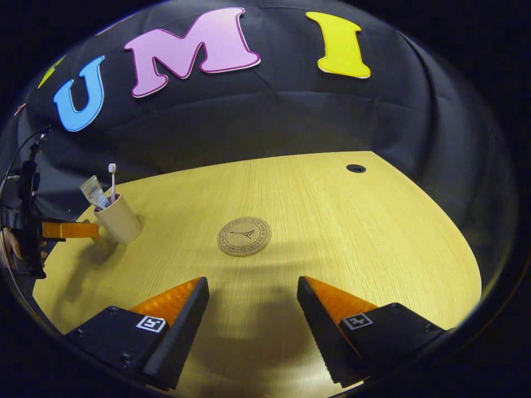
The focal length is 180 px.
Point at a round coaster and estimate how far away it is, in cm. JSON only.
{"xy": [245, 234], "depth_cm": 29.8}
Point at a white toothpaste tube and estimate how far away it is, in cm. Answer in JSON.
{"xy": [95, 194], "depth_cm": 25.8}
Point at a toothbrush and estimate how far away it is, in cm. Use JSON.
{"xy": [112, 165], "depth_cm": 29.5}
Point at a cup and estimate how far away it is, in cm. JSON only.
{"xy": [117, 219], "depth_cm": 28.9}
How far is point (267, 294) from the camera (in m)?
0.197
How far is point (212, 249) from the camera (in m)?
0.281
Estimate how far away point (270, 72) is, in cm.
32.2
